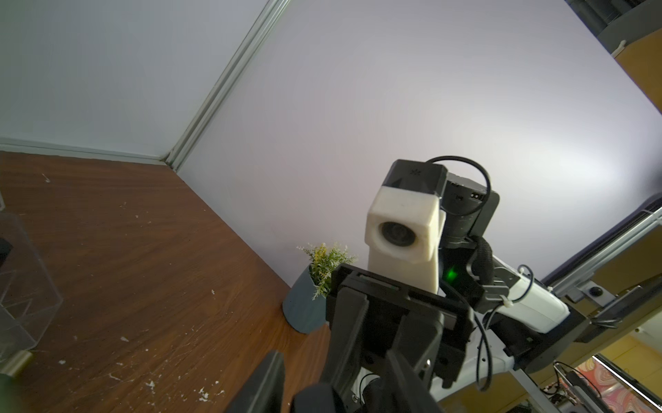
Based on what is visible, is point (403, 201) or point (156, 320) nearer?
point (403, 201)

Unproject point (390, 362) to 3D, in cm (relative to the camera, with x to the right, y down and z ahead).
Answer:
(2.1, 4.6, 8.4)

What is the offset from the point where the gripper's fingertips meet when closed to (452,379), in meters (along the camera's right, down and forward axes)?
(0.088, 0.055, 0.074)

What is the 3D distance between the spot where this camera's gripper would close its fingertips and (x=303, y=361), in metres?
0.471

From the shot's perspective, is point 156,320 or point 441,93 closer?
point 156,320

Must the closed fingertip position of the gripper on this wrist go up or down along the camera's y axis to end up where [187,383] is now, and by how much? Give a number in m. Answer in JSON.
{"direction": "down", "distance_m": 0.154}

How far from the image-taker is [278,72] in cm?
61.2

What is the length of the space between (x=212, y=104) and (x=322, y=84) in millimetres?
305

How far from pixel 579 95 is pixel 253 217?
840 mm

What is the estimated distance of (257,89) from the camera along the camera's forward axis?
627 mm

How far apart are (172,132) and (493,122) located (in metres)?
0.817

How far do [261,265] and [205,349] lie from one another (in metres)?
0.283

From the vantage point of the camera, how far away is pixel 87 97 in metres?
0.430

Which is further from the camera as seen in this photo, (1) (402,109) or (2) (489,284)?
(1) (402,109)

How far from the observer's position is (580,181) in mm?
548

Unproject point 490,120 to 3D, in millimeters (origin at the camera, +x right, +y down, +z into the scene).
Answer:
(380, -232, 556)

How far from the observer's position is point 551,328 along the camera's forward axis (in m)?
0.376

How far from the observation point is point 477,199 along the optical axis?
0.667 feet

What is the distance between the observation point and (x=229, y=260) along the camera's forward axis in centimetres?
56.2

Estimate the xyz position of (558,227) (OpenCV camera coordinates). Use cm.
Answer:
(56.0, 0.6, 57.3)

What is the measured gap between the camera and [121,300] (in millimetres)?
333

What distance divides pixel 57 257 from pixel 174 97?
15.99 inches

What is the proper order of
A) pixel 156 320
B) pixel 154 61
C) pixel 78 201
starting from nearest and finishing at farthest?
1. pixel 156 320
2. pixel 78 201
3. pixel 154 61

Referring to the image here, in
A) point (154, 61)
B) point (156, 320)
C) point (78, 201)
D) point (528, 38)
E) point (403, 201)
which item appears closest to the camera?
point (403, 201)

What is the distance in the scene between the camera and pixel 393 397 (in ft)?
0.247

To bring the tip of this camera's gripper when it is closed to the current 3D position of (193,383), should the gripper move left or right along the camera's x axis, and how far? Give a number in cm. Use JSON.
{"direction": "left", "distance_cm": 19.3}

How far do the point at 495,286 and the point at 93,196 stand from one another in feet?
2.088
